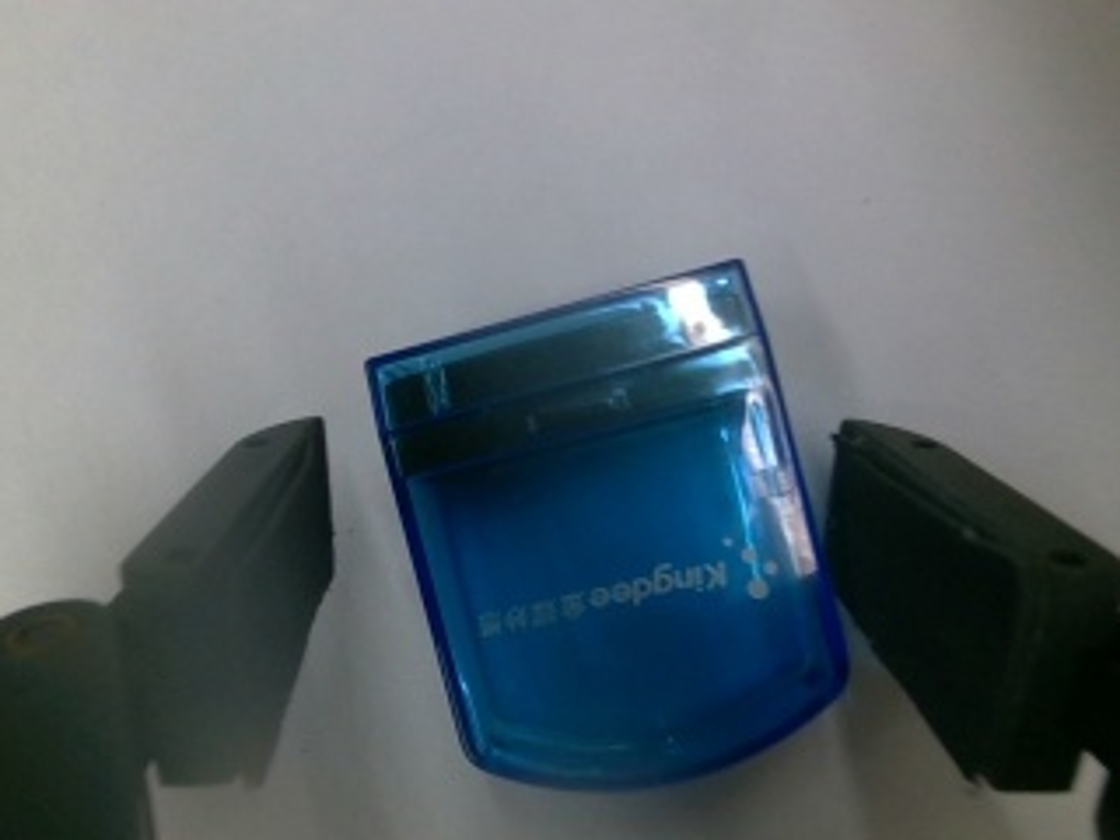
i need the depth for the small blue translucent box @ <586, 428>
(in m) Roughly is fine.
Close to 0.09 m.
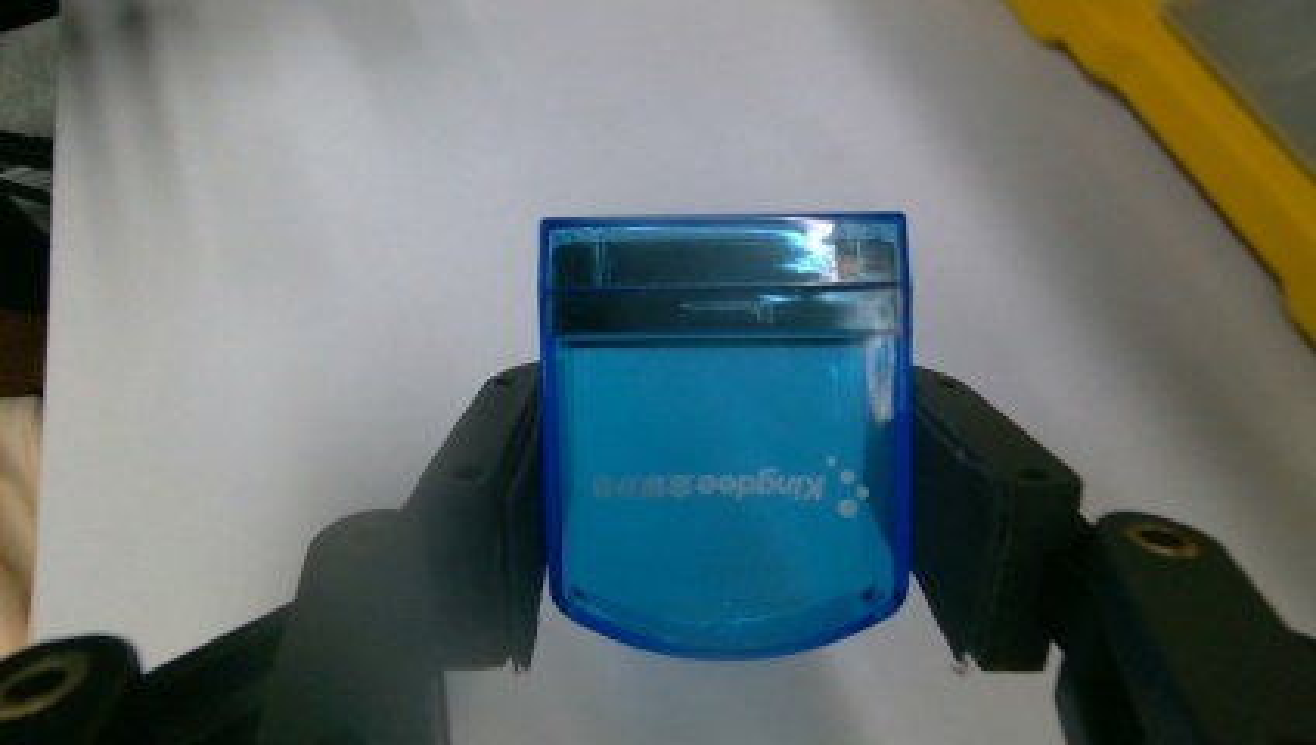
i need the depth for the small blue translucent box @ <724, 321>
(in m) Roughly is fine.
Close to 0.07 m.
